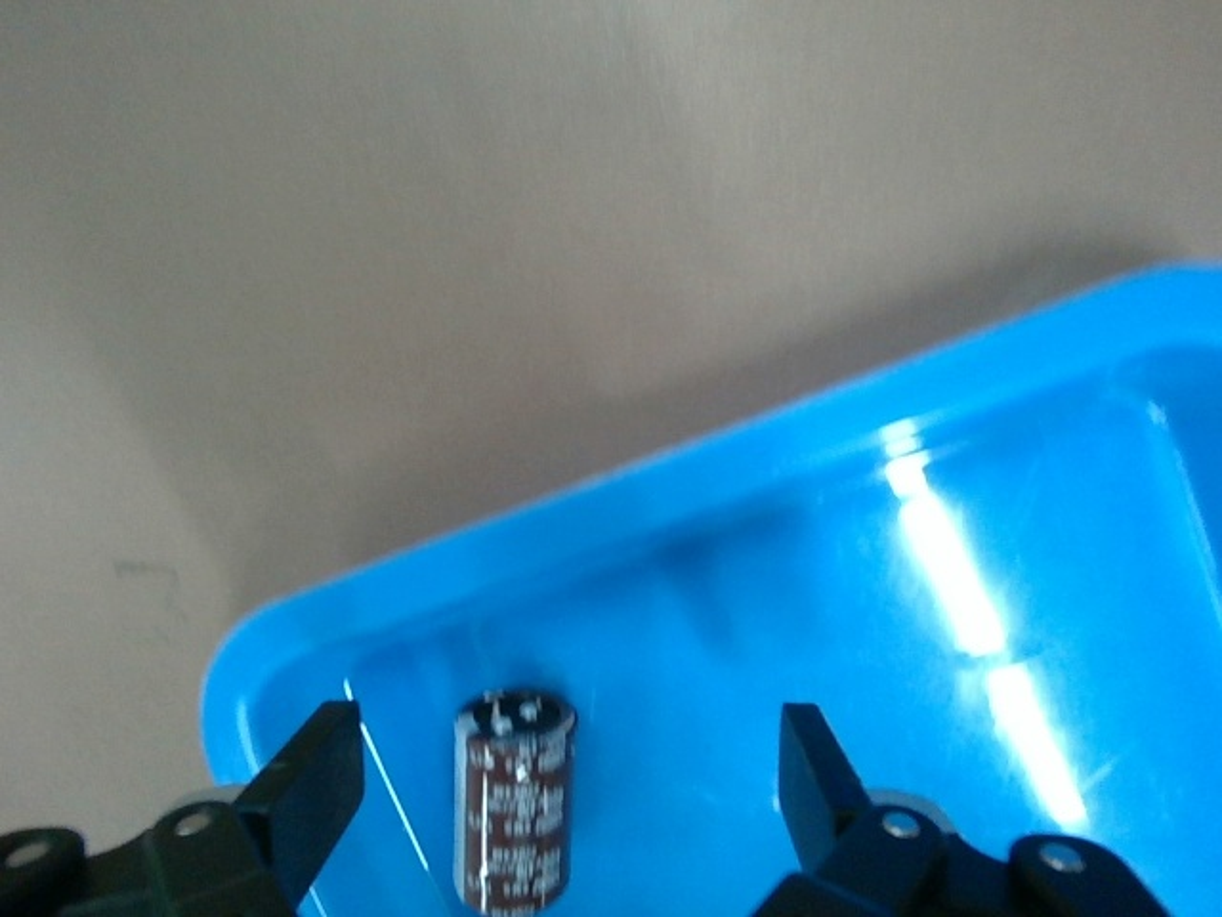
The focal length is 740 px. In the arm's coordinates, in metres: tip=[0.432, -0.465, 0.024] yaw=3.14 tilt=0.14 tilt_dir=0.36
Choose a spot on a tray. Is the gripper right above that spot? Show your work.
Tray: at (671, 501)
Spot straight below the gripper: (589, 695)
Gap right in the image ≈ 0.023 m
Gap up in the image ≈ 0.056 m
Image right, in the arm's axes = (cos(yaw), sin(yaw)) = (cos(3.14), sin(3.14)) = (-1.000, 0.002)
Image up, in the arm's axes = (-sin(yaw), cos(yaw)) = (-0.002, -1.000)
Move = gap right * image right + gap up * image up = 0.023 * (-1.000, 0.002) + 0.056 * (-0.002, -1.000) = (-0.023, -0.056) m
New position = tip + move = (0.432, -0.465) + (-0.023, -0.056) = (0.409, -0.521) m
Length of the move = sqrt((-0.023)^2 + (-0.056)^2) = 0.061 m
Lined up (within 0.02 m)? 0.061 >= 0.02, so no
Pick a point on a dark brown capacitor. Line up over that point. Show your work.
Dark brown capacitor: at (512, 799)
Spot straight below the gripper: (589, 695)
Gap right in the image ≈ -0.016 m
Gap up in the image ≈ -0.018 m
Image right, in the arm's axes = (cos(yaw), sin(yaw)) = (cos(3.14), sin(3.14)) = (-1.000, 0.002)
Image up, in the arm's axes = (-sin(yaw), cos(yaw)) = (-0.002, -1.000)
Move = gap right * image right + gap up * image up = -0.016 * (-1.000, 0.002) + (-0.018) * (-0.002, -1.000) = (0.016, 0.018) m
New position = tip + move = (0.432, -0.465) + (0.016, 0.018) = (0.448, -0.447) m
Length of the move = sqrt(0.016^2 + 0.018^2) = 0.024 m
Already lined up (within 0.02 m)? 0.024 >= 0.02, so no
